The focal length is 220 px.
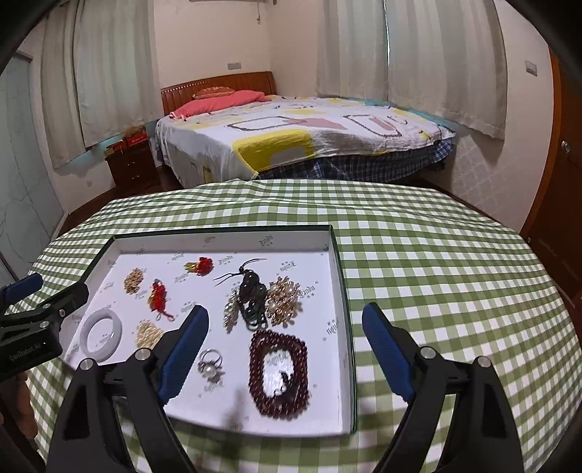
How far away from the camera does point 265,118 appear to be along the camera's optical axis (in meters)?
0.743

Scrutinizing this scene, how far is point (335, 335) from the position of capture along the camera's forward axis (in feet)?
0.603

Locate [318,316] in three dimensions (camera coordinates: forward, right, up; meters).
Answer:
(0.201, 0.033, -0.062)

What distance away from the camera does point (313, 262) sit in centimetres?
25.4

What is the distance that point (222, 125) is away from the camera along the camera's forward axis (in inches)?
26.85

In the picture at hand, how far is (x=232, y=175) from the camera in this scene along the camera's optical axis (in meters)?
0.496

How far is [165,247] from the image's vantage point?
28.2cm

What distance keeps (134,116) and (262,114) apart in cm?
174.5

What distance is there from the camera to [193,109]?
5.204 feet

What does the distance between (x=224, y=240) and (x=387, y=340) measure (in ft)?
0.740

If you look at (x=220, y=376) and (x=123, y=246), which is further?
(x=123, y=246)

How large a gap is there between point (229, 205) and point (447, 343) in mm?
349

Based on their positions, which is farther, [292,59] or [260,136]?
[292,59]

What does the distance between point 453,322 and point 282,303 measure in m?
0.183

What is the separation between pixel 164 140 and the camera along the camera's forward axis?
142.7 cm

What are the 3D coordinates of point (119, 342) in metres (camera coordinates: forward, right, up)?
(0.178, -0.179, -0.101)

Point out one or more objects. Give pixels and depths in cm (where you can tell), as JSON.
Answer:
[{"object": "green-and-white checked cloth", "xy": [437, 262], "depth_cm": 23.9}, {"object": "white bangle", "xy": [101, 333]}, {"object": "wooden door", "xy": [560, 204]}, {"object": "dark red bead bracelet", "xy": [279, 371]}, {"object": "red-cord gold charm", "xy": [159, 297]}, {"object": "ring", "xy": [210, 364]}]
